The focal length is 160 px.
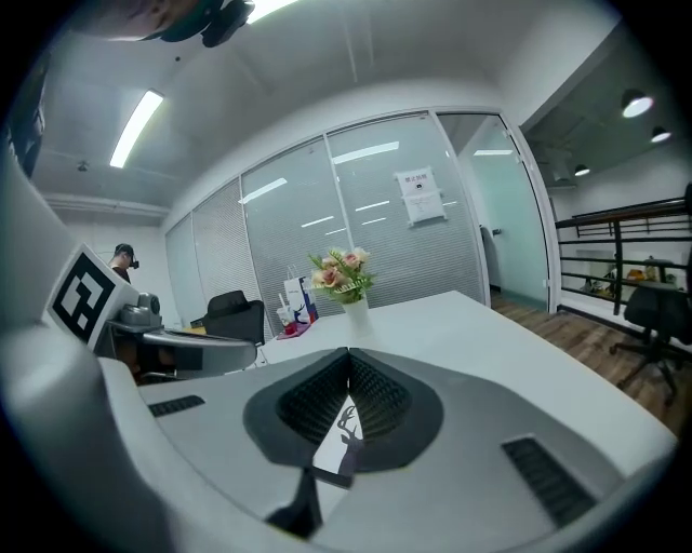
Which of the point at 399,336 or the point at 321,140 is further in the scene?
the point at 321,140

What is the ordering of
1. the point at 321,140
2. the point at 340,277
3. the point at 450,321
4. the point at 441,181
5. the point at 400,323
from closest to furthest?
the point at 340,277 < the point at 450,321 < the point at 400,323 < the point at 441,181 < the point at 321,140

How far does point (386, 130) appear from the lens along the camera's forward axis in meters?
1.278

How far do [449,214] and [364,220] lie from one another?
755 mm

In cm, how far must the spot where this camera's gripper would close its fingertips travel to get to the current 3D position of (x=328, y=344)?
56.7

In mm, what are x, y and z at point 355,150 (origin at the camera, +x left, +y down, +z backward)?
(-62, -1173, -1356)

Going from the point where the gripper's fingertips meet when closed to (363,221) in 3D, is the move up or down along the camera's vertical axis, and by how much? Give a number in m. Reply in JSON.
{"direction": "up", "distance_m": 0.502}

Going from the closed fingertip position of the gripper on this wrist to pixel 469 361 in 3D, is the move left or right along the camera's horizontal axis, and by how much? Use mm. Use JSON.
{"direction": "right", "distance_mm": 292}

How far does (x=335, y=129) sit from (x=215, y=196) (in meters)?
1.772

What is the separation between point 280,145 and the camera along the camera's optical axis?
1494mm

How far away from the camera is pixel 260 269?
1649 millimetres

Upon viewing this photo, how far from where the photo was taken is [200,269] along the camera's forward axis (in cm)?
188.9

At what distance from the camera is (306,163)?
145.5 centimetres

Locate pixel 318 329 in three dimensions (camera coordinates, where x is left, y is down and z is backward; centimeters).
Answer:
(15.6, 29.6, -80.4)

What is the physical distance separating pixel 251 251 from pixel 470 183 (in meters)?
3.104

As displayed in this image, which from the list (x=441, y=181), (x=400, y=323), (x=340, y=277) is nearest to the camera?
(x=340, y=277)

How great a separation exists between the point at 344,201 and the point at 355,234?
330 mm

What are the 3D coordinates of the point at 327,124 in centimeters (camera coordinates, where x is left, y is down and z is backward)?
(23.1, -157.7, -137.9)

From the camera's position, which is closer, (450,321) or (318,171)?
(450,321)

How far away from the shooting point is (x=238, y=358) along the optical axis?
4.52 inches

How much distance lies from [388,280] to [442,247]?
0.557m

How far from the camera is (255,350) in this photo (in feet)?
0.434

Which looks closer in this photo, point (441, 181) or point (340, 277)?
point (340, 277)

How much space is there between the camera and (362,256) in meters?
0.350

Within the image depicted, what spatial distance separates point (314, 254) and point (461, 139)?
8.548 ft

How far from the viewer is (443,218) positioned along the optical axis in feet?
4.173

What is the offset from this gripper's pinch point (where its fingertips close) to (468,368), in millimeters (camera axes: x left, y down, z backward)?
(-273, 161, -176)
